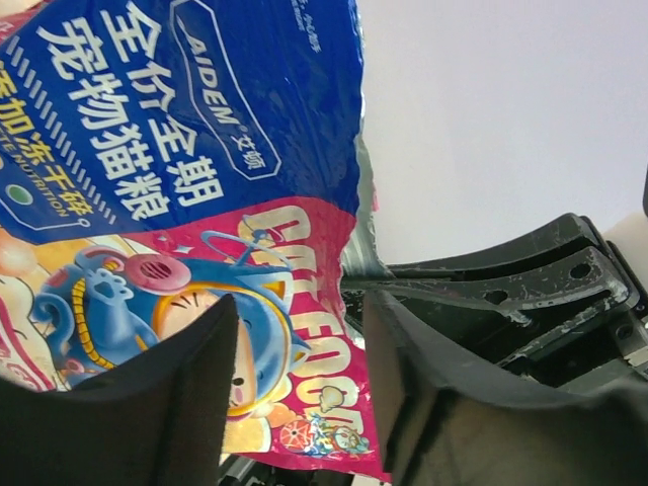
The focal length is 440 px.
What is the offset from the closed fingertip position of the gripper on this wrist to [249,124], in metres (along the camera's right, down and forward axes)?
(-0.021, -0.063, 0.011)

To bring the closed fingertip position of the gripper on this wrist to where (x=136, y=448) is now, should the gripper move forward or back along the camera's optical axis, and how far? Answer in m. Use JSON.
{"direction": "back", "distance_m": 0.094}

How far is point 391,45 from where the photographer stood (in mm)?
646

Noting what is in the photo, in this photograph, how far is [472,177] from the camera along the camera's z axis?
0.673 meters

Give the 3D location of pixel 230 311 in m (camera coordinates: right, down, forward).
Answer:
(-0.027, 0.020, 0.126)

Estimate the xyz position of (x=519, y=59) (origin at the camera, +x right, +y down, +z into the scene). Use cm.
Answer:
(25.7, -24.1, 58.2)

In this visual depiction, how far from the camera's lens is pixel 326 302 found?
0.208 metres

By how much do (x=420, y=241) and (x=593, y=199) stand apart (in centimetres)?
25.8

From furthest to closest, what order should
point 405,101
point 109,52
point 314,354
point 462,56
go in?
point 405,101 → point 462,56 → point 314,354 → point 109,52

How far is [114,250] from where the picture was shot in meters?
0.212

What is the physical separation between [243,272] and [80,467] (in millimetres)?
160

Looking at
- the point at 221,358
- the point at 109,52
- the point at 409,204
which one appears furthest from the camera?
the point at 409,204

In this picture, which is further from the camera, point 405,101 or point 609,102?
point 405,101

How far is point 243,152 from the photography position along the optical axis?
0.553 feet

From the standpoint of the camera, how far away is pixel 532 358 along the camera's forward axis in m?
0.189

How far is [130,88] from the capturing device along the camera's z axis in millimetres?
166

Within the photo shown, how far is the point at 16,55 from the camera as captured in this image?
158 millimetres

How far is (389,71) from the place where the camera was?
2.174ft

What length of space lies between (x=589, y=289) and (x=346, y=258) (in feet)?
0.305

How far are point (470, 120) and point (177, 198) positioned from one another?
0.556 m

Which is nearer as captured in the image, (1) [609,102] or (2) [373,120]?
(1) [609,102]

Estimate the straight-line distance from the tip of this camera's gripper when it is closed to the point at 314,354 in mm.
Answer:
85

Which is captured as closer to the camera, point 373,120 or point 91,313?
point 91,313

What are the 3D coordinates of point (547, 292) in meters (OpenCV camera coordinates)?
(0.089, 0.020, 0.177)

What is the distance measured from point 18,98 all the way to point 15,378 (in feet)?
0.703

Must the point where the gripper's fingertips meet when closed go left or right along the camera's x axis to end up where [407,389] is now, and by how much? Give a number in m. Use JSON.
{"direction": "right", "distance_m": 0.024}

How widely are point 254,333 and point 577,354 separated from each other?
14.6 cm
